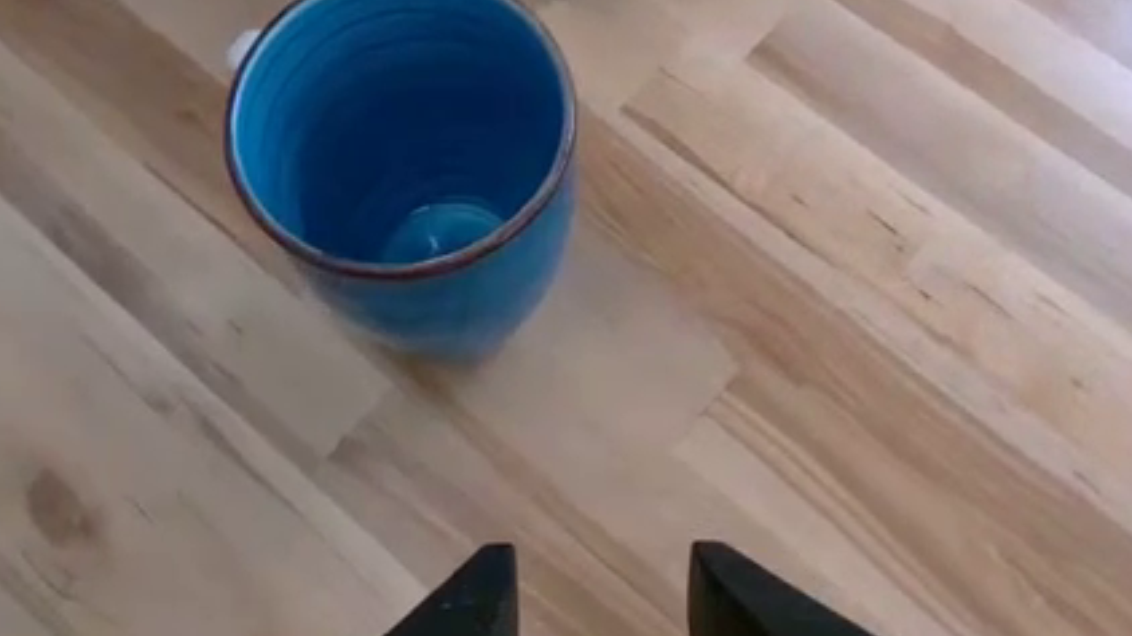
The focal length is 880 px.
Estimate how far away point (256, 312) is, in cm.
31.4
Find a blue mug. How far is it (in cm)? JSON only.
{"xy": [411, 146], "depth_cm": 27.9}
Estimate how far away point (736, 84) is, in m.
0.327
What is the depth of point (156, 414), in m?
0.306
